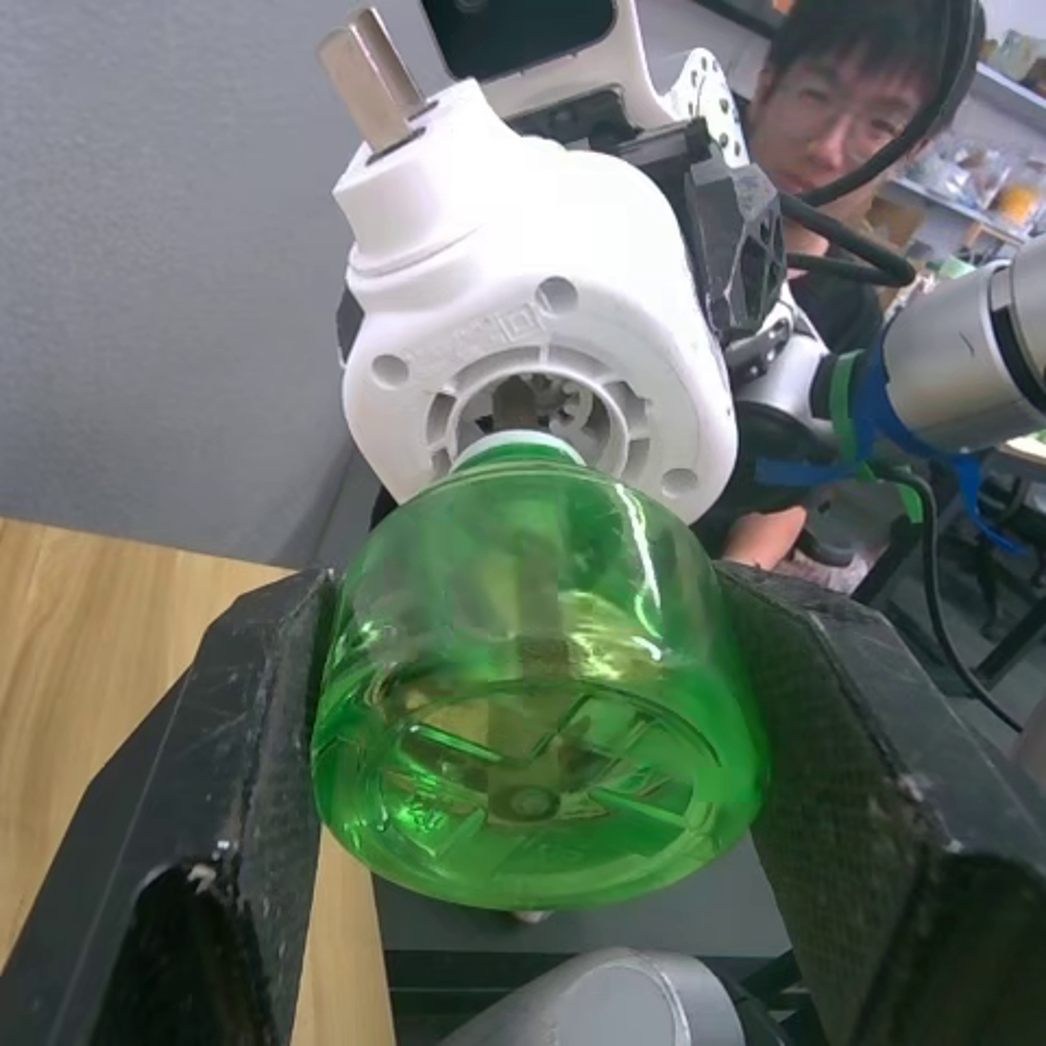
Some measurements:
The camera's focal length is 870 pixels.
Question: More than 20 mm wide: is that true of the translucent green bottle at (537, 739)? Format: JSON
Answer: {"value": true}

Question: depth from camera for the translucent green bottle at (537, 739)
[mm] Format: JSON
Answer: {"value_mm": 80}

